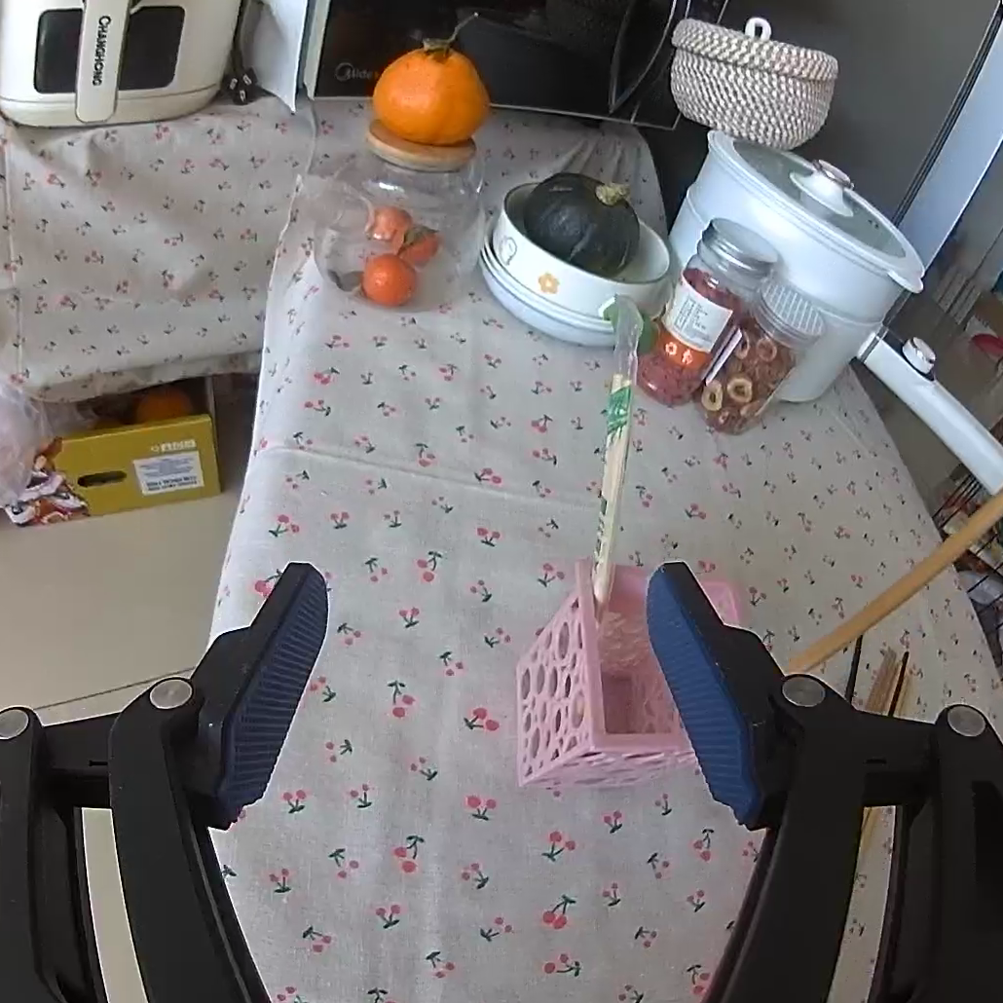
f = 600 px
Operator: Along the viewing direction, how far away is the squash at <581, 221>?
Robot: 0.449m
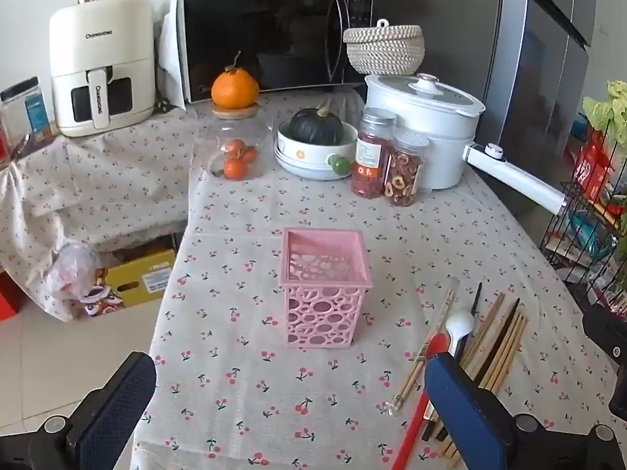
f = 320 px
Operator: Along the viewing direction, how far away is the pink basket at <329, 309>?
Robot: 0.287m
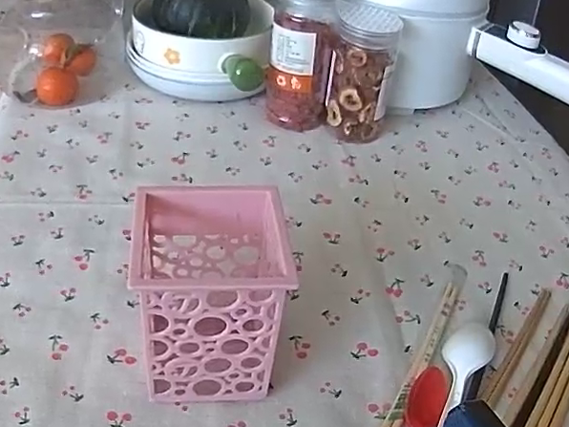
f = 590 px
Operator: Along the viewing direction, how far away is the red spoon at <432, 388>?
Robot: 0.327m
